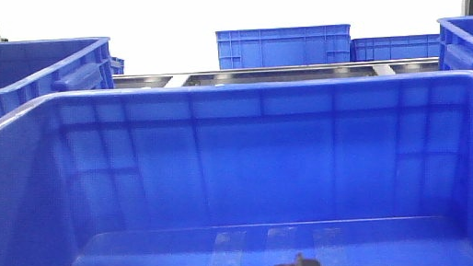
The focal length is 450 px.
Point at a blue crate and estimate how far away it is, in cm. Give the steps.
Location: (300, 45)
Edge pixels: (218, 50), (348, 43)
Span in pixels = √((348 − 218)² + (50 − 43)²) = 130 px
Physical span ≈ 42.8 cm
Distance = focal length × physical span ÷ span in pixels = 450 × 42.8 ÷ 130 = 148.2 cm
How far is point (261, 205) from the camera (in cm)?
49.1
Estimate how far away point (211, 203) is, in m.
0.490
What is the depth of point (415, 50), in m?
1.843
